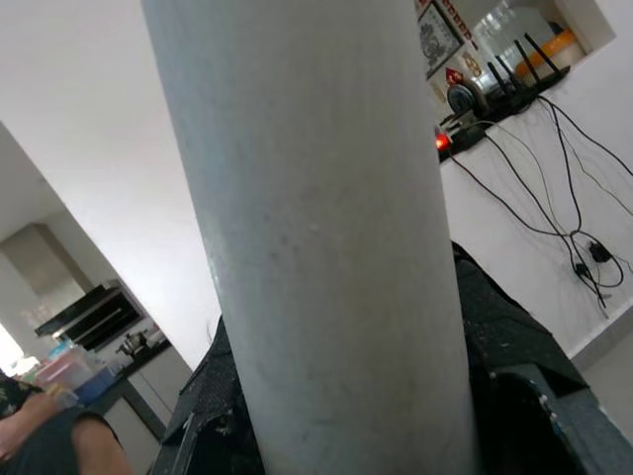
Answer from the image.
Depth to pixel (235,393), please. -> 0.062 metres
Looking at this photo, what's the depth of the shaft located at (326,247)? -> 0.052 metres
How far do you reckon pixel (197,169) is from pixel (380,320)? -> 0.033 metres
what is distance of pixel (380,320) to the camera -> 0.053 metres
